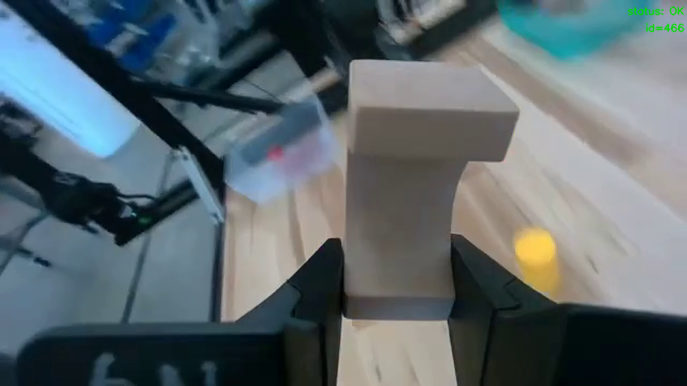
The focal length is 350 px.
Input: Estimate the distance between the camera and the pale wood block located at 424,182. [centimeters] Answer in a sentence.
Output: Judging by eye, the pale wood block located at 424,182 is 8.7 centimetres from the camera.
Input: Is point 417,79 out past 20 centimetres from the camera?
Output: no
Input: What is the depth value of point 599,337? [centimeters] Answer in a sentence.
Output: Relative to the camera, point 599,337 sits at a depth of 3.8 centimetres.
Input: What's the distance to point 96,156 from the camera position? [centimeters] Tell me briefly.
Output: Point 96,156 sits 390.1 centimetres from the camera.
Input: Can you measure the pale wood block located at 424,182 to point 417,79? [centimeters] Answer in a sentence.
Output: Taking depth into account, the pale wood block located at 424,182 and point 417,79 are 2.5 centimetres apart.
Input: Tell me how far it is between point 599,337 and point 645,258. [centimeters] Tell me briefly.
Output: The distance from point 599,337 to point 645,258 is 33.2 centimetres.
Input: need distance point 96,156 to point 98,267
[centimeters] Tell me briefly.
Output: The estimated distance from point 98,267 to point 96,156 is 192.2 centimetres.
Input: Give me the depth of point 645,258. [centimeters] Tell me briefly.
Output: The distance from the camera to point 645,258 is 28.5 centimetres.
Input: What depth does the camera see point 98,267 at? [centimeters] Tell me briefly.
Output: From the lens, point 98,267 is about 257.1 centimetres away.
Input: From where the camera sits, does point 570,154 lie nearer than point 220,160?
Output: yes
